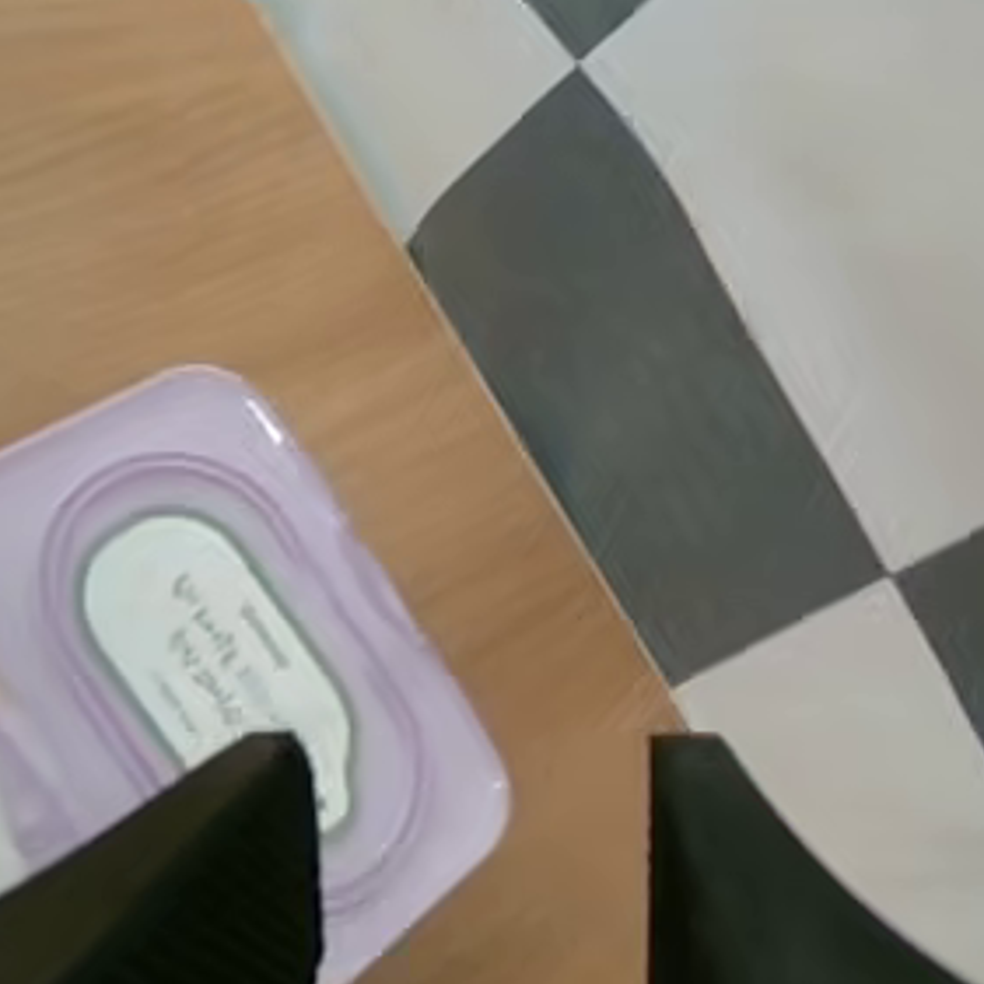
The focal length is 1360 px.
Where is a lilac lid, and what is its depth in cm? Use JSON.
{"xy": [155, 569], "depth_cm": 25.2}
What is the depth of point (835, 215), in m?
0.312
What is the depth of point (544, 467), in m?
0.406
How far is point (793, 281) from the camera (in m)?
0.330
